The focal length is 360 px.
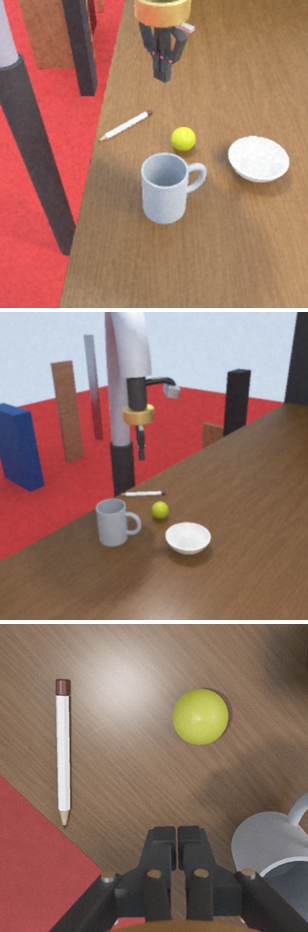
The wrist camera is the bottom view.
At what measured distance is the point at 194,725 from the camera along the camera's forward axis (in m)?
0.262

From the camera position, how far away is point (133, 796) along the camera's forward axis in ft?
1.063

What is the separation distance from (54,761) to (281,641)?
0.213m

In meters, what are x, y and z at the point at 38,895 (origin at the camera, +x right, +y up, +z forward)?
(-0.429, -0.437, 1.358)

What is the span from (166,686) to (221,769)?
8.5cm

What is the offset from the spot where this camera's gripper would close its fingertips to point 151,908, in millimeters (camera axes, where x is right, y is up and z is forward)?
(-11, -9, -58)

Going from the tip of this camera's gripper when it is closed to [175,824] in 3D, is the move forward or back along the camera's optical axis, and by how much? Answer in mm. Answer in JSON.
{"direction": "forward", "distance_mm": 170}

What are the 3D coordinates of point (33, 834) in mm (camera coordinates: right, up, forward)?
(-429, -199, 1293)

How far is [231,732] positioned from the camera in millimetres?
303

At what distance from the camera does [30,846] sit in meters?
1.308

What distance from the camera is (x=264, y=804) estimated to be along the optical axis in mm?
318

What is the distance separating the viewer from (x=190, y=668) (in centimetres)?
29.2

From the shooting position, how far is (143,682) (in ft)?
0.976

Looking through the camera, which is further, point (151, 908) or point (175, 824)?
point (175, 824)

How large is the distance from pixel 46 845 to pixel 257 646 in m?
1.173

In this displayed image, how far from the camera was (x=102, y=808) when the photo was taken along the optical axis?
0.329m

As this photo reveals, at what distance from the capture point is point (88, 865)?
1.311 meters

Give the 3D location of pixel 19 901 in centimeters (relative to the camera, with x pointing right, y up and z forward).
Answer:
(-50.5, -46.5, 137.1)

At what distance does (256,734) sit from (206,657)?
0.248 ft

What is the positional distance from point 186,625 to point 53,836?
1126 millimetres

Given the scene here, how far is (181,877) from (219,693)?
0.566 feet
